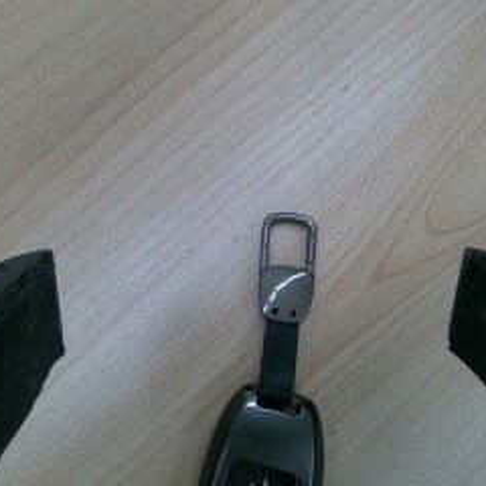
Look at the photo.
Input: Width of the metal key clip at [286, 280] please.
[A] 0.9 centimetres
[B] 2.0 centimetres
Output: [B]
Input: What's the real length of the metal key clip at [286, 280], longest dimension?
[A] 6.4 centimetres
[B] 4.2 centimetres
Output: [B]
